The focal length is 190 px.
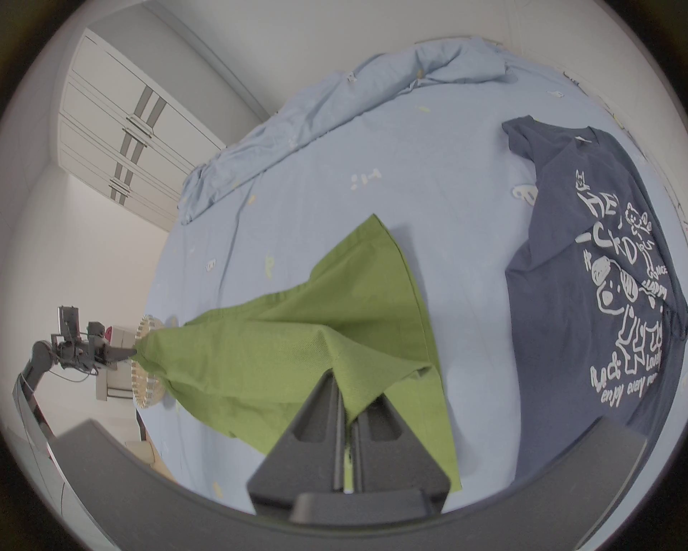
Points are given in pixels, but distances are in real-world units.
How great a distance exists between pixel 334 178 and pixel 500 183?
248mm

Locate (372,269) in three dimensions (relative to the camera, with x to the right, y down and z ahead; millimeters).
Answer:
(29, -6, 183)

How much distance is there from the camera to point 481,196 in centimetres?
17.6

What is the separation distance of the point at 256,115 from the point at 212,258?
1387mm

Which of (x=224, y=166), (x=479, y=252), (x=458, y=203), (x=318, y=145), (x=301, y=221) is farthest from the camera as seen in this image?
(x=224, y=166)

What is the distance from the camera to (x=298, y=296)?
19.3cm

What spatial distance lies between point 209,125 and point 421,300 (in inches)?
52.73

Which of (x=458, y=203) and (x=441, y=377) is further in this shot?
(x=458, y=203)

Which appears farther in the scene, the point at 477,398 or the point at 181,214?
the point at 181,214

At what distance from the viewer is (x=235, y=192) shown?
49.7cm

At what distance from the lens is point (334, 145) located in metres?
0.345

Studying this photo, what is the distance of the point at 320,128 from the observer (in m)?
0.378

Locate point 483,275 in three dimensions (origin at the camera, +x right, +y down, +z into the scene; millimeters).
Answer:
(134, 0, 152)

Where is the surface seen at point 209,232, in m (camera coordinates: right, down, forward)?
(-0.404, -0.128, 0.481)

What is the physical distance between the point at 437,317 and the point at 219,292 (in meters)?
0.382

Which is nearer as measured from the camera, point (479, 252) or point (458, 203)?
point (479, 252)

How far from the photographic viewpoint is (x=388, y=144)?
0.897 ft

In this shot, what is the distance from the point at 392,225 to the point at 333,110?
0.379 meters

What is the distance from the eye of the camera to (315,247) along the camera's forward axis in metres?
0.256

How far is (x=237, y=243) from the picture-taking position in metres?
0.366

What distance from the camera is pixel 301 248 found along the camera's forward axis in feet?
0.881

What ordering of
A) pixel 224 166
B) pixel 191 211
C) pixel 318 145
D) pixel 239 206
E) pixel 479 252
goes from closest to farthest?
pixel 479 252
pixel 318 145
pixel 239 206
pixel 224 166
pixel 191 211

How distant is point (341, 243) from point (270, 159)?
0.427 metres
